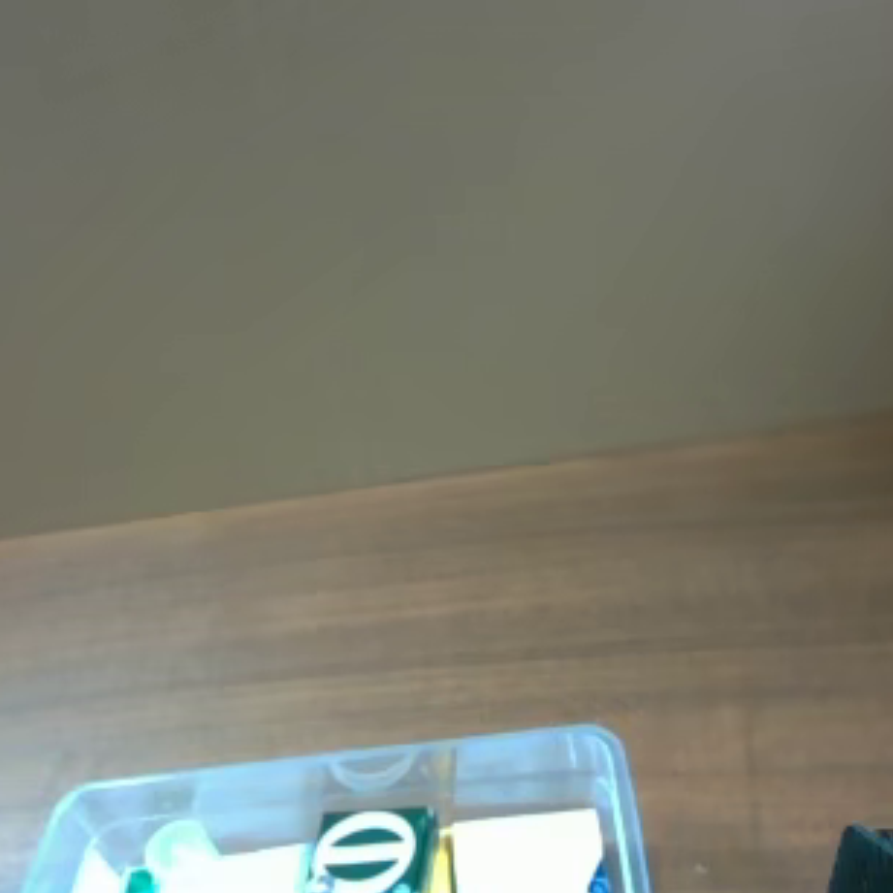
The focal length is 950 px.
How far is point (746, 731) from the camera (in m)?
0.574
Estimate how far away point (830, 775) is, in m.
0.537
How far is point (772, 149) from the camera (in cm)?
64.5
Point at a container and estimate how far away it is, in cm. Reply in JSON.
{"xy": [557, 769], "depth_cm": 50.0}
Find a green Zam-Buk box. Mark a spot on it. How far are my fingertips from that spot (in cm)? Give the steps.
Where the fingertips would meet: at (399, 866), depth: about 9.5 cm
Green Zam-Buk box: at (367, 874), depth: about 48.6 cm
Ahead = object depth - fingertip depth = 48.6 - 9.5 = 39.1 cm
Right of the fingertips: about -1.7 cm
Down from the fingertips: about 14.8 cm
Total distance = sqrt(ahead^2 + right^2 + down^2) = sqrt(39.1^2 + (-1.7)^2 + 14.8^2) = 41.8 cm
